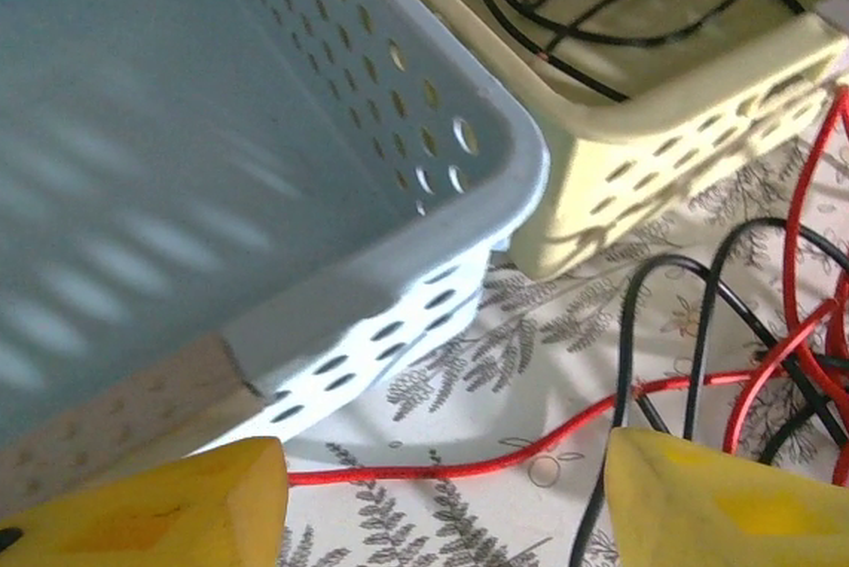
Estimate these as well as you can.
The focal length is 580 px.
1. Which horizontal direction does the yellow basket near 718,95 take toward the blue basket near 219,125 in this image, right or left?
Left.
2. does moving the blue basket near 219,125 to the yellow basket near 718,95 mean bringing it closer to the camera or farther from the camera?
Closer.
